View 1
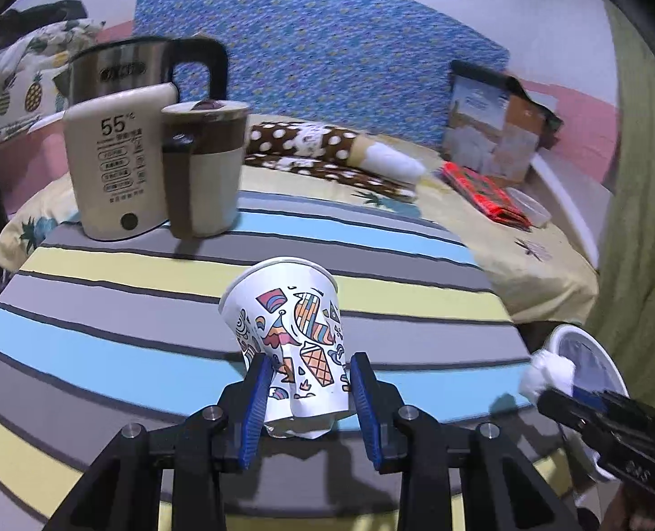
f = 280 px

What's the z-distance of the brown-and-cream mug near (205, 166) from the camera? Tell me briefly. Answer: About 217 millimeters from the camera.
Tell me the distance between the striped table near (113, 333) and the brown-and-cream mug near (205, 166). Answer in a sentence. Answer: It comes to 159 millimeters.
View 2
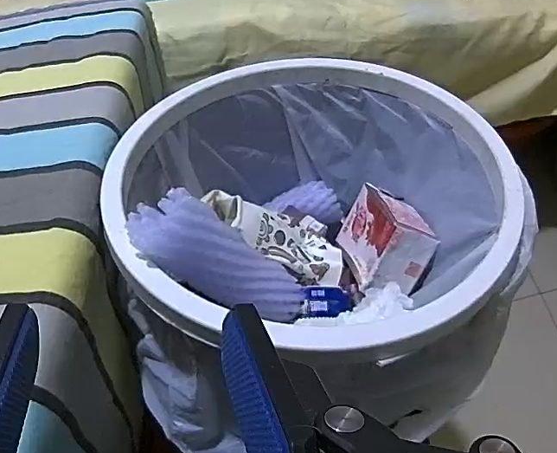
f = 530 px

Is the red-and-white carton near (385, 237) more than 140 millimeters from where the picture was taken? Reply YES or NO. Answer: YES
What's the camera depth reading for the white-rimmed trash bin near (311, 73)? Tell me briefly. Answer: 380 millimeters, roughly.
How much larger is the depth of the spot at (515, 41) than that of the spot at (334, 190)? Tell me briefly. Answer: Approximately 243 millimeters.
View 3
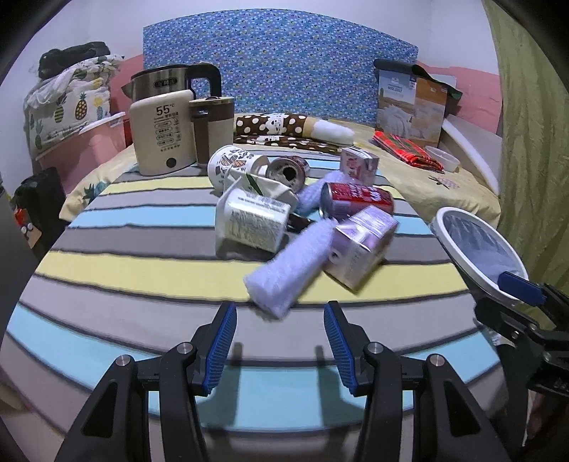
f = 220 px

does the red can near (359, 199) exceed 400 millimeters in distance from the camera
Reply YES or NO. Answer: NO
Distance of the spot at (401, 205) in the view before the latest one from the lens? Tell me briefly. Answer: Depth: 353 millimeters.
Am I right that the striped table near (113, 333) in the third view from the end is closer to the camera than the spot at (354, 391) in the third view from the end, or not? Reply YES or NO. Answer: NO
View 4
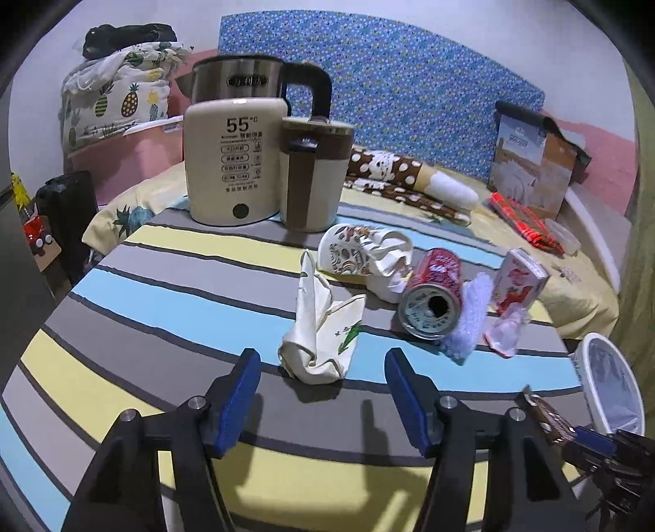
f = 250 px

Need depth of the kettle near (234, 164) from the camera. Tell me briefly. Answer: 249 millimeters from the camera.
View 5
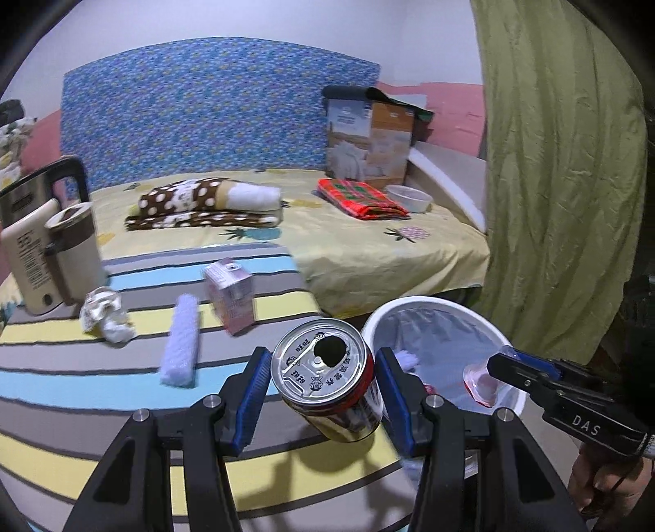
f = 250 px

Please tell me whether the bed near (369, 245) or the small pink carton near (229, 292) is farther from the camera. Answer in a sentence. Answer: It would be the bed.
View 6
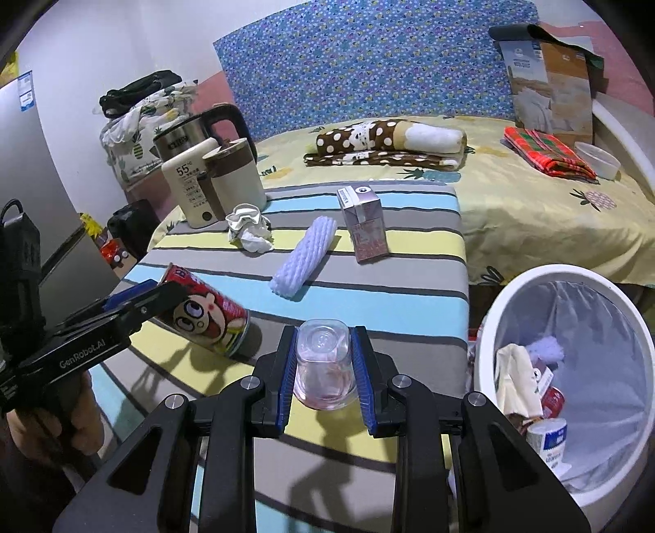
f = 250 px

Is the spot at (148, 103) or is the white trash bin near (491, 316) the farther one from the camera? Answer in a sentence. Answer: The spot at (148, 103) is further.
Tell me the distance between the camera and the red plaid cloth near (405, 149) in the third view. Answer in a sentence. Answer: The depth is 825 millimeters.
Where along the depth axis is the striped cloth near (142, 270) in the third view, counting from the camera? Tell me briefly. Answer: 188 millimeters from the camera.
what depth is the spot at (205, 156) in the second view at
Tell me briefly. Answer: Roughly 382 millimeters.
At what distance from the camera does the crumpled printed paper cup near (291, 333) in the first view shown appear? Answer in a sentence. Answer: I'd estimate 116 millimeters.
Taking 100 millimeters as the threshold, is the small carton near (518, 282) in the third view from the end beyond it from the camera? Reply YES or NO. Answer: YES
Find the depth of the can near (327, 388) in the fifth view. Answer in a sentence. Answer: I'd estimate 104 millimeters.
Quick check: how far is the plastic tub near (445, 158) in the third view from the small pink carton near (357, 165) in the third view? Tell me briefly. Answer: Estimated: 1036 millimeters.
